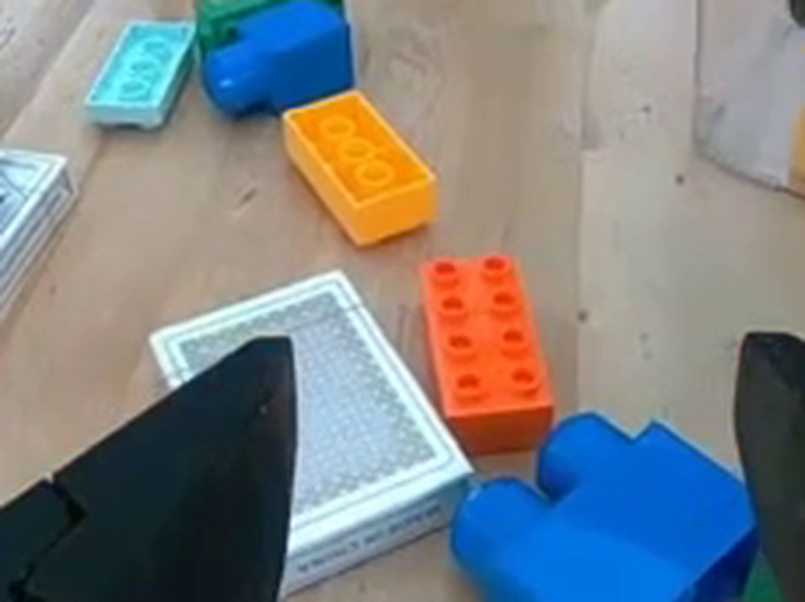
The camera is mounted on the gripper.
[request] If the white card at (327, 407) were in the middle of the frame, which direction, right or left, would the camera turn to put the red-orange brick at (491, 334) there instead?
[reply] right
[request] With left and right reversed by mistake, which of the orange brick at (355, 162) or the blue brick at (610, 547) would be picked as 'the one on the left'?
[reply] the blue brick
[request] In Hebrew reading order, which of the orange brick at (355, 162) or the blue brick at (610, 547) would be read last?
[reply] the orange brick
[request] To start with the leftmost of the two items in the image, which should the arm pick up, the white card at (327, 407) or the red-orange brick at (491, 334)?
[reply] the white card
[request] Suppose someone stood far beyond both objects, looking straight back toward the camera. Which would be farther from them, the orange brick at (355, 162) or the blue brick at (610, 547)?
[reply] the blue brick
